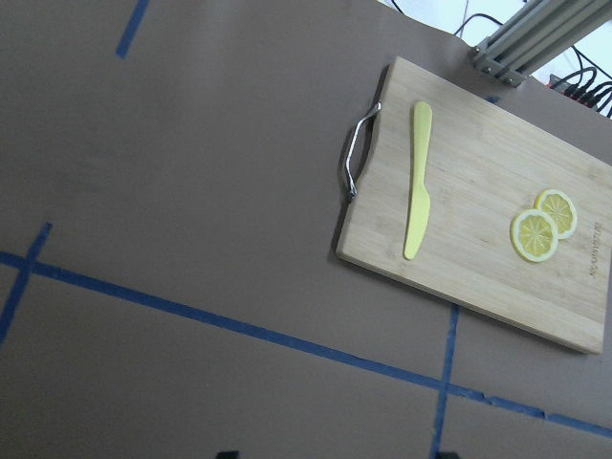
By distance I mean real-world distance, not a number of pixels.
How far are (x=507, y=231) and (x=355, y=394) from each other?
0.245m

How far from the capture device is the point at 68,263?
0.375 meters

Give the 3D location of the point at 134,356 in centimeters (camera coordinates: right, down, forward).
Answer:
(-14.5, 10.5, 37.6)

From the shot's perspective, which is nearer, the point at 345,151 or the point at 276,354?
the point at 276,354

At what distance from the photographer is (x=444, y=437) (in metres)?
0.441

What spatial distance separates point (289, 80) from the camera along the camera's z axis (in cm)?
47.1

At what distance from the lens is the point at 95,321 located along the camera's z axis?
1.222 feet

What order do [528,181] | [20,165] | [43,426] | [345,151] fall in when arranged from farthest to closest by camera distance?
[528,181]
[345,151]
[20,165]
[43,426]

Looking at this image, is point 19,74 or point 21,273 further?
point 19,74

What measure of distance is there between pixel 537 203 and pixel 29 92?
0.533 meters

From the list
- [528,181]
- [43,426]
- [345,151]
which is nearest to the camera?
[43,426]

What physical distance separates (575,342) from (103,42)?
1.905 feet

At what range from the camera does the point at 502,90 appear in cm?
55.2

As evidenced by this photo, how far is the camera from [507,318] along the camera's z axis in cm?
47.3

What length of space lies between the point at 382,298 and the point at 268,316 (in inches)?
4.67

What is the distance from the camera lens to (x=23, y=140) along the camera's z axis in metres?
0.384

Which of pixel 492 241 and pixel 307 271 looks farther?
pixel 492 241

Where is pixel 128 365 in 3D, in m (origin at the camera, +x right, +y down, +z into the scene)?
(-0.149, 0.112, 0.373)

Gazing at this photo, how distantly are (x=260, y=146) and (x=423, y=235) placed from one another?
0.623 ft

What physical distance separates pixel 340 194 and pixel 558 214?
26.4cm

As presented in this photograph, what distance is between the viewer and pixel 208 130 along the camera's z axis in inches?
17.12

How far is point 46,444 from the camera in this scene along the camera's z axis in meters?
0.345

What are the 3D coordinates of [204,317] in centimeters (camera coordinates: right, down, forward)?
(-9.1, 7.7, 39.8)
